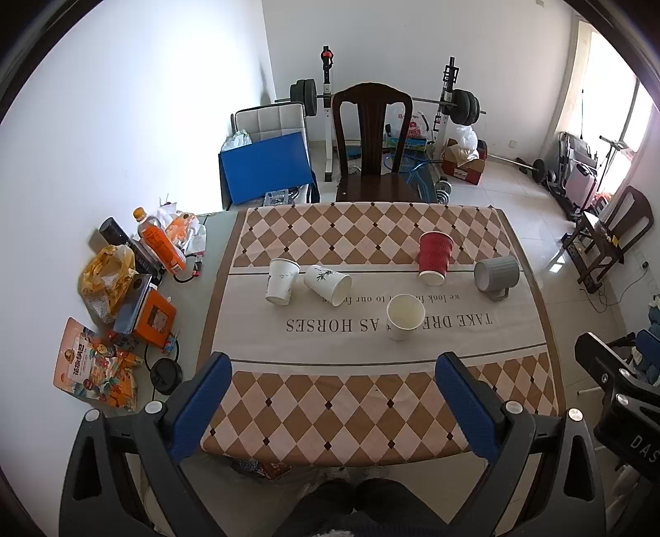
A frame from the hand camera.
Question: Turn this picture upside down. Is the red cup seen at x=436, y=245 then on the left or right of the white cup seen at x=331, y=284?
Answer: left

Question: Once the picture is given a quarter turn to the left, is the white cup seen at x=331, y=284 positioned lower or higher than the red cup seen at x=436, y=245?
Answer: lower

